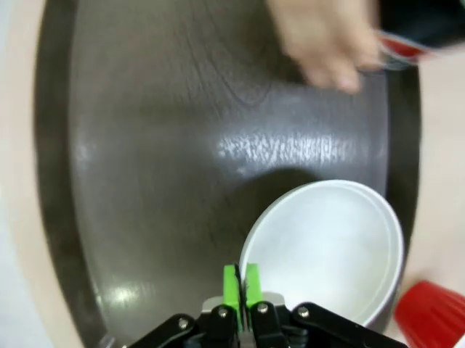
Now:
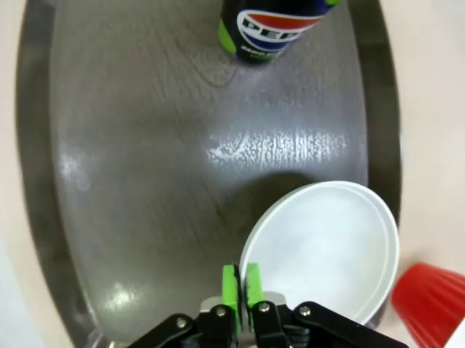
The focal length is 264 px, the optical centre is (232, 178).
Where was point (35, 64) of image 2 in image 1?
[55, 62]
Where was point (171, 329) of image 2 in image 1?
on the gripper
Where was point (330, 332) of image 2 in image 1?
on the gripper
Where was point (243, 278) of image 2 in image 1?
on the gripper
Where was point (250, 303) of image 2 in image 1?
on the gripper
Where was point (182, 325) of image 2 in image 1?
on the gripper
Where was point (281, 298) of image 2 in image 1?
on the gripper
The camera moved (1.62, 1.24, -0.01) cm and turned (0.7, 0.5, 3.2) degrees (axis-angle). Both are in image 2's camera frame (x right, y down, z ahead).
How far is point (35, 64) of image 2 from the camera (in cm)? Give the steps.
In image 1: (55, 62)
Lens distortion: too large to triangulate
Depth by eye ≈ 14.6 cm
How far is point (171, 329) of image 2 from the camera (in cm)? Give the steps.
In image 1: it moves with the camera, so can't triangulate
Depth by eye ≈ 8.0 cm
